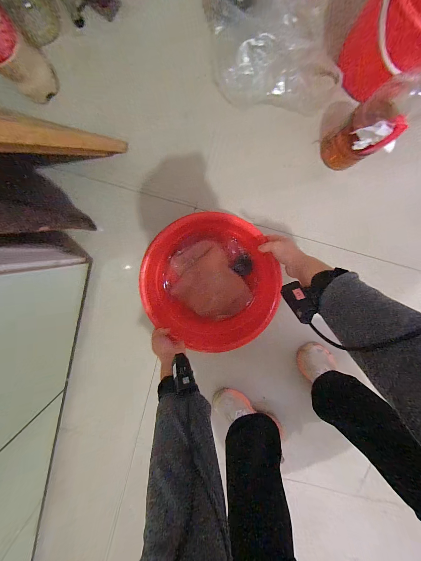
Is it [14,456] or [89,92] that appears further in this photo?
[89,92]

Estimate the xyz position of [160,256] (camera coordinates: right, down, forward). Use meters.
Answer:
(-0.130, -0.062, 0.575)

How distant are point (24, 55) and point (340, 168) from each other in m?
0.778

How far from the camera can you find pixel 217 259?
2.118 ft

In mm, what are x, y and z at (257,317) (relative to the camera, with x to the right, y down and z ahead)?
(132, 106, 626)

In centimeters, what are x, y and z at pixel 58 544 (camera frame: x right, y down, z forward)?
(-58.6, 102.1, 85.4)

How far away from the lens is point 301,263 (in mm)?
406

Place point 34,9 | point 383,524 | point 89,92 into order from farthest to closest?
1. point 383,524
2. point 89,92
3. point 34,9

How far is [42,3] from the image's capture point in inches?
19.60

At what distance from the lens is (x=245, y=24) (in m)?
0.528

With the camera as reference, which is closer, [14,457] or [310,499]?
[14,457]

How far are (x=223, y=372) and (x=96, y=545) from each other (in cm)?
99.0

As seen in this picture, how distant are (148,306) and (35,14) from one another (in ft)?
2.333

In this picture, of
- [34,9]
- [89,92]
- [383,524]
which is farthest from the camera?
[383,524]

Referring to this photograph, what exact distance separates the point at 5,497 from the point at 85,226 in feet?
2.328

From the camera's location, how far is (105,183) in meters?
0.662

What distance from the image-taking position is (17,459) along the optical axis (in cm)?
54.8

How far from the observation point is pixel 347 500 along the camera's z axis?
863mm

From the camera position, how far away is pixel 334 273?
1.124 ft

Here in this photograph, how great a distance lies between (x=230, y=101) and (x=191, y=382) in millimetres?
665

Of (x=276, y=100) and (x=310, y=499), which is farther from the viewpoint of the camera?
(x=310, y=499)

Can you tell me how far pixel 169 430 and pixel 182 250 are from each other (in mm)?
429

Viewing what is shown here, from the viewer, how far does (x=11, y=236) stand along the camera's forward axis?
462 mm
